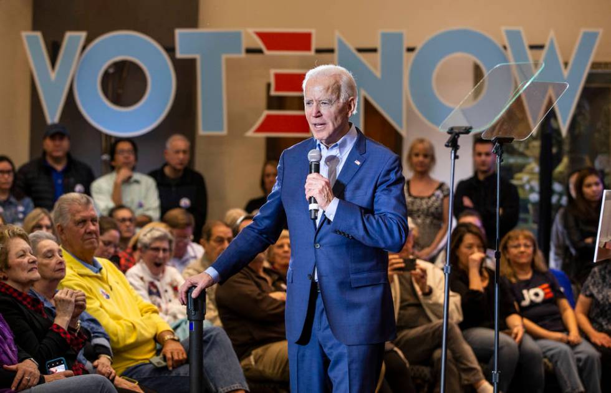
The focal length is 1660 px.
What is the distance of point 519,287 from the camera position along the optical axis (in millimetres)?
10187

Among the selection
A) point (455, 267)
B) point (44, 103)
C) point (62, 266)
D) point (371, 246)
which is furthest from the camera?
point (44, 103)

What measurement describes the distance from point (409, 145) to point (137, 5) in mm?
2631

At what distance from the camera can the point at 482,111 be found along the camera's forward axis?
7102 millimetres

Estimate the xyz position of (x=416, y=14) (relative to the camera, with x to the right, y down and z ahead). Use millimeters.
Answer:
(952, -1555, 14172)

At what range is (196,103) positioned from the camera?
46.8ft

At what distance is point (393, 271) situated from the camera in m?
9.12

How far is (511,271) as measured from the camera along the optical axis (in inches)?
408

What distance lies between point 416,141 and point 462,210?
2.07 ft

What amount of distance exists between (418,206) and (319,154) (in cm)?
756

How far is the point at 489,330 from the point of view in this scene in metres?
9.63

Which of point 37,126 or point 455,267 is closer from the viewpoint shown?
point 455,267

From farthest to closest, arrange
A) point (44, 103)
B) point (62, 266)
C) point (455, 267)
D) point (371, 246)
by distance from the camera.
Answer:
point (44, 103), point (455, 267), point (62, 266), point (371, 246)

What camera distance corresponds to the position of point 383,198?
185 inches

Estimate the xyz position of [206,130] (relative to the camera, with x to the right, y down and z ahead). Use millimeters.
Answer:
(-830, -558, 13922)

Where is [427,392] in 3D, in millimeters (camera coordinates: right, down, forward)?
(669, 1073, 9094)

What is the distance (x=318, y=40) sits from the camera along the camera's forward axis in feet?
46.2

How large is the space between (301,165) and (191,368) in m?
0.80

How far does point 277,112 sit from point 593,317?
4.57m

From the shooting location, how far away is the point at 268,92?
1426 centimetres

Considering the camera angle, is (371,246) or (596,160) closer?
(371,246)

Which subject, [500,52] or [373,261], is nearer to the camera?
[373,261]

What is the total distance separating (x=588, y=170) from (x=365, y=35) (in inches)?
109
